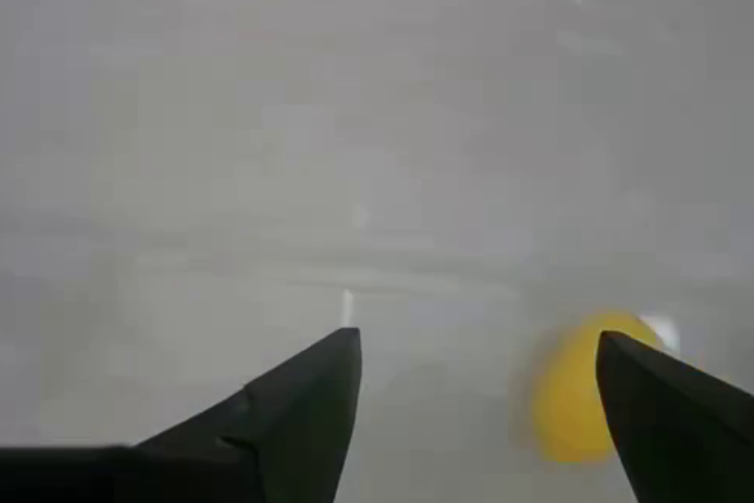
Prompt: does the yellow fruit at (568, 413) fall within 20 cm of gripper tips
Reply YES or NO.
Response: YES

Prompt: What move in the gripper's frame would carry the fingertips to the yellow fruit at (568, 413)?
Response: 4.5 cm to the right, 7.8 cm down, 7.9 cm forward

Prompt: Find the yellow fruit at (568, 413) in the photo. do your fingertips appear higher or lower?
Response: higher

